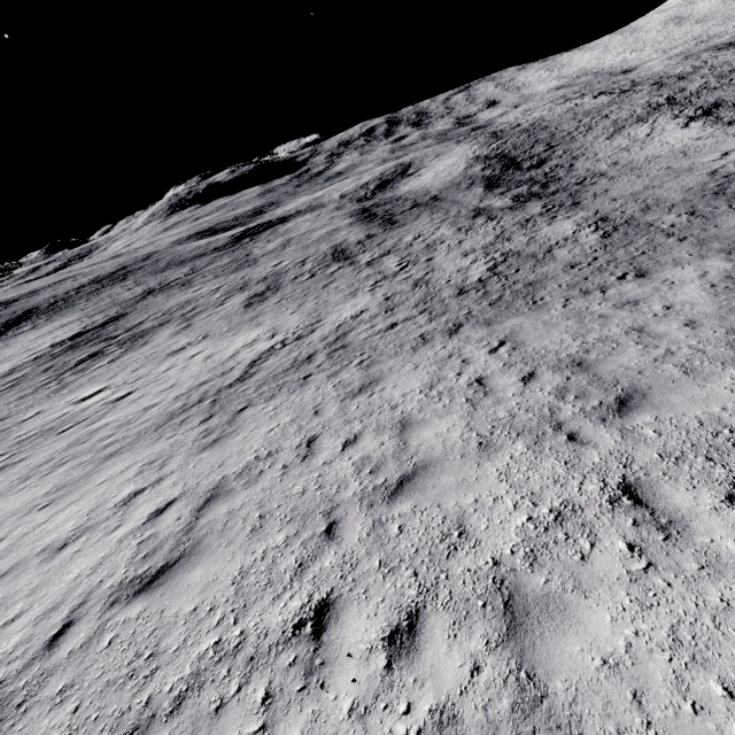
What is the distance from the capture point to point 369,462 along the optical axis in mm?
6898

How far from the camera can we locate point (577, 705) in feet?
9.66

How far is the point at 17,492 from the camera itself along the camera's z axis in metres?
10.6

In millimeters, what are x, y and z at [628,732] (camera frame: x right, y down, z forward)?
(1937, 2703, 2725)

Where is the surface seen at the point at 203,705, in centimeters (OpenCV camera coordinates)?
(-169, 349, 379)

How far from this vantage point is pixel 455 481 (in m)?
5.77

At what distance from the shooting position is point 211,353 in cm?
1819

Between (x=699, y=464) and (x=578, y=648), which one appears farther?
(x=699, y=464)

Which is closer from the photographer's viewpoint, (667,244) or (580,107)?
(667,244)

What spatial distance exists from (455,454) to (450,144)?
77945 millimetres

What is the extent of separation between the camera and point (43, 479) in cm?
1091

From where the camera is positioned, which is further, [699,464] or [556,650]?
[699,464]

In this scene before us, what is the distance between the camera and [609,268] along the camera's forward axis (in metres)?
13.9

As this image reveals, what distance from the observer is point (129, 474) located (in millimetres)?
9422

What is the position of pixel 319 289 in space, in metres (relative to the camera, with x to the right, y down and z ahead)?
(-2.99, -4.86, 23.06)

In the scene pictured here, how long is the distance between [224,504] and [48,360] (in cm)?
2997

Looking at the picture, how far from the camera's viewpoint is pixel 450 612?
3924 mm

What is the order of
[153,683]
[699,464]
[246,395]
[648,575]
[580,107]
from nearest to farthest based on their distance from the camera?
1. [648,575]
2. [153,683]
3. [699,464]
4. [246,395]
5. [580,107]

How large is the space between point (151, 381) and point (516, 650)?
17.8 metres

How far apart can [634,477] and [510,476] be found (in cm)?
155

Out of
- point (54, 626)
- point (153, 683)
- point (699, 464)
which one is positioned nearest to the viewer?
point (153, 683)

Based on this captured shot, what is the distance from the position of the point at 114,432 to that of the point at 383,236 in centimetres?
2498

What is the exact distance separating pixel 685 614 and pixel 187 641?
5.34 meters
